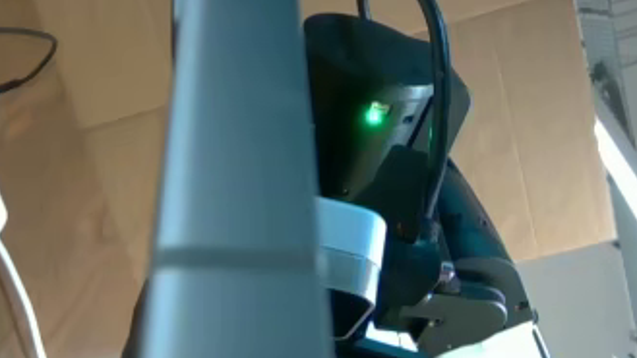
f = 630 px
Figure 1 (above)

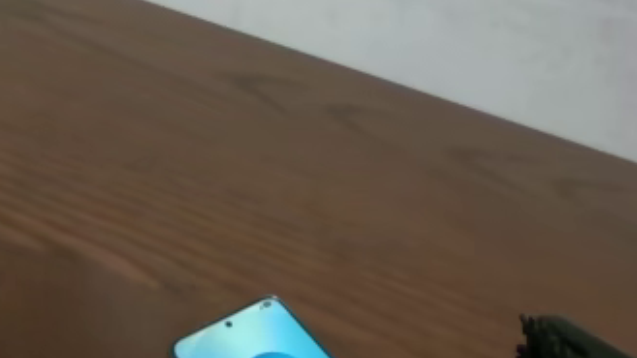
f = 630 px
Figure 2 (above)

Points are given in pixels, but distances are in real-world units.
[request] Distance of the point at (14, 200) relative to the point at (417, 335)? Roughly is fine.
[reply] Around 232 mm.
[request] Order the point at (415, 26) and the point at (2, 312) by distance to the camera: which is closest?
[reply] The point at (2, 312).
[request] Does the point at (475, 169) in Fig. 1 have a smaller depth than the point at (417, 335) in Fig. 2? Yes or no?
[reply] No.
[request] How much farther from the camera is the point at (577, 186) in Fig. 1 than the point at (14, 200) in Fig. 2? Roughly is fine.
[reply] 729 mm.
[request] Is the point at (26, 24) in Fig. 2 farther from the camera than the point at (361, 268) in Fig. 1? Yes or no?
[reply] Yes.
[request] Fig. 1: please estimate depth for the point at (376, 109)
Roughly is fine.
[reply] Around 231 mm.
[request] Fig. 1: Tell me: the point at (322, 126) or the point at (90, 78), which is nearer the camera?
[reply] The point at (322, 126).
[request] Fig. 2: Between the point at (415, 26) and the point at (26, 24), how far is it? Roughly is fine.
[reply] Around 349 mm.
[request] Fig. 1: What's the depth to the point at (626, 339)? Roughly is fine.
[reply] Around 4270 mm.
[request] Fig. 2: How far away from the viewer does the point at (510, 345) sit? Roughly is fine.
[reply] Around 384 mm.
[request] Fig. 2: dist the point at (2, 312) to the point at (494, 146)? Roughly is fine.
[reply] Around 450 mm.
